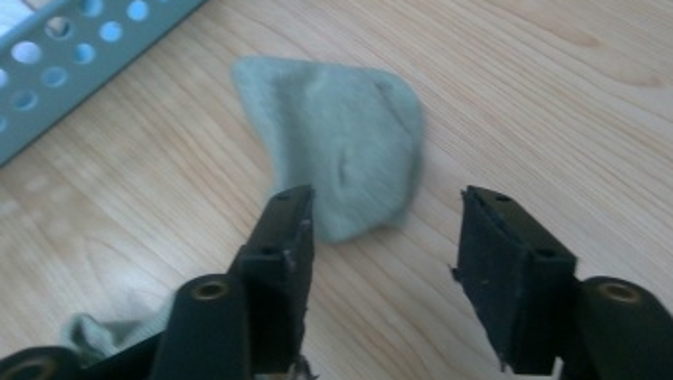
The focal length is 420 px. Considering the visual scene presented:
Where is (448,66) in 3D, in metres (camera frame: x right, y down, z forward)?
(0.053, -0.059, 0.199)

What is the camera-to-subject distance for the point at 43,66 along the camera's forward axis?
170 millimetres

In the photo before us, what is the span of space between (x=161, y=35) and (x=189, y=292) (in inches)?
6.91

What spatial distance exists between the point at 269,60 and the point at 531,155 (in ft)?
0.404

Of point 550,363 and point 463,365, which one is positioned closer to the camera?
point 550,363

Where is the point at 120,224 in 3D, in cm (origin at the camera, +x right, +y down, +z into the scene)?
(-9.0, 1.5, 17.7)

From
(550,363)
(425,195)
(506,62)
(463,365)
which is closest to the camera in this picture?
(550,363)

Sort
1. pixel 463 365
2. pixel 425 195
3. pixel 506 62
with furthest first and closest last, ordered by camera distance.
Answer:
pixel 506 62 → pixel 425 195 → pixel 463 365

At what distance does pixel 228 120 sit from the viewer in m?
0.192

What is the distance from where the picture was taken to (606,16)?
0.681 feet

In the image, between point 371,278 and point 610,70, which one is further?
point 610,70

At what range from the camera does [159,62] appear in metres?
0.205

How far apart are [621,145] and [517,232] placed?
0.468ft

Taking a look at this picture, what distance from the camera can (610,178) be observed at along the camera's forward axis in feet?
0.583

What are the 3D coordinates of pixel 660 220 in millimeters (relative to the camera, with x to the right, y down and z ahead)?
(136, 13, 171)

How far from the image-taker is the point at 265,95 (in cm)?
17.9

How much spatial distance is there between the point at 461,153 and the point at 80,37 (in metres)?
0.167

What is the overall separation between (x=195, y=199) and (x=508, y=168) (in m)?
0.135

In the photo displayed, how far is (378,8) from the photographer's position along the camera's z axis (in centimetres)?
21.3

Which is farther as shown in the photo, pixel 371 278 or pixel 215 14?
pixel 215 14

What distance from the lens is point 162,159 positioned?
0.187 metres

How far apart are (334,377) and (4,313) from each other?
13.2 cm

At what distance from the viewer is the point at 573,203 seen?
174 mm
